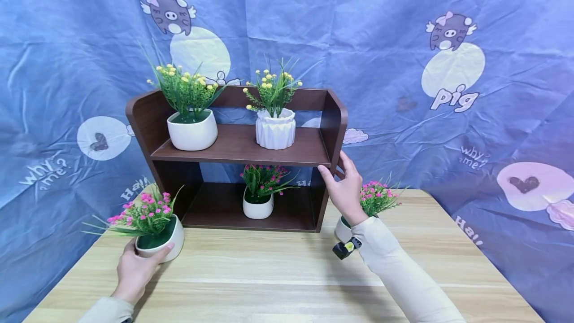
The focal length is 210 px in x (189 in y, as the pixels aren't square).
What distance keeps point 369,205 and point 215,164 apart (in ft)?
1.626

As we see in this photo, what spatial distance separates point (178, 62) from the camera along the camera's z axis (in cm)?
49.7

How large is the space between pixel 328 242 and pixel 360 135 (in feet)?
1.176

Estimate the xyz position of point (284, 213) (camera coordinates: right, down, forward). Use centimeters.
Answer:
(0.5, 17.5, 63.1)

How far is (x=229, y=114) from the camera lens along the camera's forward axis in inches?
23.19

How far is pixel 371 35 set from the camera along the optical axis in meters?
0.464

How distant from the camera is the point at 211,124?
1.520 ft

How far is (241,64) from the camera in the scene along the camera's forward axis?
1.695 feet

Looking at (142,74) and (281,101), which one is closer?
(281,101)

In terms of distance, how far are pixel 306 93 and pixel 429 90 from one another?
0.326 meters

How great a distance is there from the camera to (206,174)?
721 mm

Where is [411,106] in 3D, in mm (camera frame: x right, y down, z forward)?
(356, -171, 574)

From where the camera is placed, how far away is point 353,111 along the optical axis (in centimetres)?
60.0

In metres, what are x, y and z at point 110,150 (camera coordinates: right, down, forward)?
(-0.467, -0.033, 0.566)

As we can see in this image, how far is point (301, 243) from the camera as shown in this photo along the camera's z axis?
1.802 ft

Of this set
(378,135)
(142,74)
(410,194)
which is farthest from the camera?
(410,194)

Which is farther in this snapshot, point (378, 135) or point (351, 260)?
point (378, 135)

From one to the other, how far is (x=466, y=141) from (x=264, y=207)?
60.4 cm

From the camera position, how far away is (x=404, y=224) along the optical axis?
623 millimetres

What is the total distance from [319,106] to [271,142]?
185mm

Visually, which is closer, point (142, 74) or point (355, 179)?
point (355, 179)

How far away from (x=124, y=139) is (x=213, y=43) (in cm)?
39.1

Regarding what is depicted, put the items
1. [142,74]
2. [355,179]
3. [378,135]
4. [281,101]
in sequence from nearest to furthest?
[355,179] → [281,101] → [142,74] → [378,135]
